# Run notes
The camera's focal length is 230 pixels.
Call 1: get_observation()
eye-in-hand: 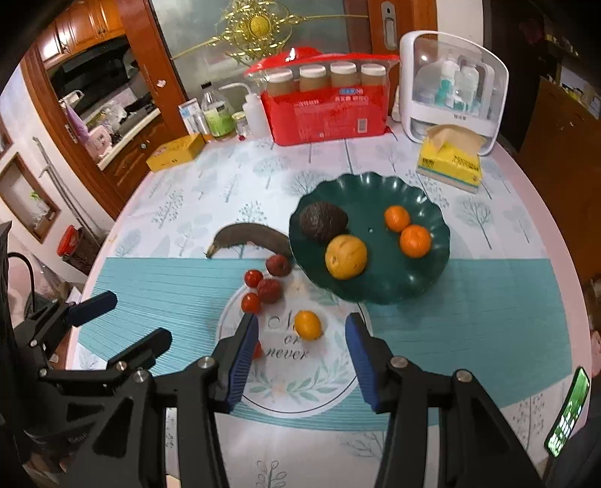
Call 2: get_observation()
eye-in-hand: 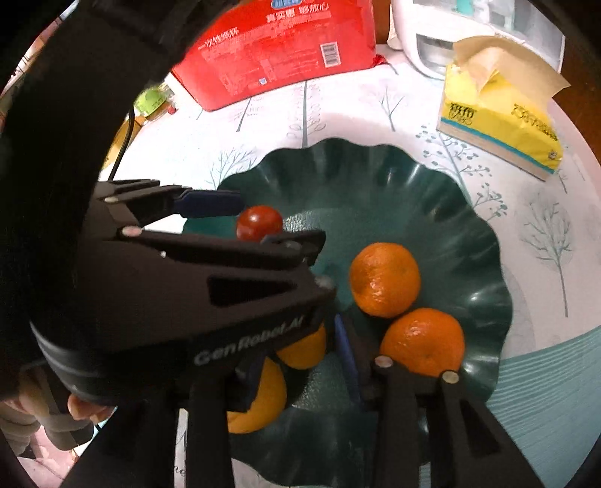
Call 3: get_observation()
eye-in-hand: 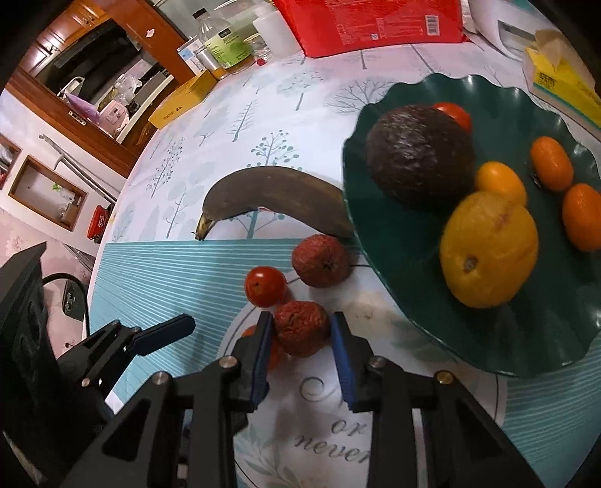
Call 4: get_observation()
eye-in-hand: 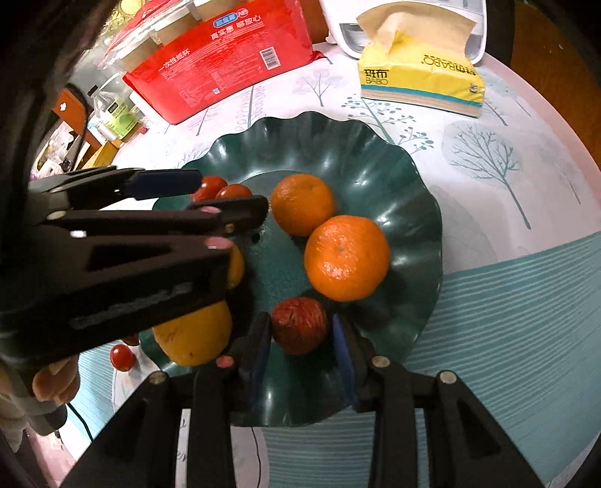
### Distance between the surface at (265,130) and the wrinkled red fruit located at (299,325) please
17.2 cm

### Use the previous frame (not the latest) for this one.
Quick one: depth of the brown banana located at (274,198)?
14.8 cm

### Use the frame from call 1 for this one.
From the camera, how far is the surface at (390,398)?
6.3 cm

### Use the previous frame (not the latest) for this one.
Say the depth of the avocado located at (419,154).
8.9 cm

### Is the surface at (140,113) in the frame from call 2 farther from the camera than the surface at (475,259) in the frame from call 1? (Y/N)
Y

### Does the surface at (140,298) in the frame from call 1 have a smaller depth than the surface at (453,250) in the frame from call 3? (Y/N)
N

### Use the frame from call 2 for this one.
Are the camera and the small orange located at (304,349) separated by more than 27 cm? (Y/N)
N

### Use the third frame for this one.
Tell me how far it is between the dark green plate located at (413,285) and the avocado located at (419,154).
6.3 cm

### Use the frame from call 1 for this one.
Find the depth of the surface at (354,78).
36.2 cm

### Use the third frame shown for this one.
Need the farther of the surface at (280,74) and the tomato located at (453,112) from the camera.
the surface at (280,74)

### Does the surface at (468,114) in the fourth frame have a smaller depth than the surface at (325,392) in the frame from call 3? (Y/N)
N

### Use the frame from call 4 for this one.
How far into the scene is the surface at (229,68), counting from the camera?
24.6 cm

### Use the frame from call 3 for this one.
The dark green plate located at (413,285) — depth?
10.3 cm

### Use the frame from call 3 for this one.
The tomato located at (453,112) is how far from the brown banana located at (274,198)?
14.6 cm

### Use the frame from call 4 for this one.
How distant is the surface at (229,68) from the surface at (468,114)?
32.8 cm

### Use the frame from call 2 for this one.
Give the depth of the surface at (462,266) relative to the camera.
11.6 cm

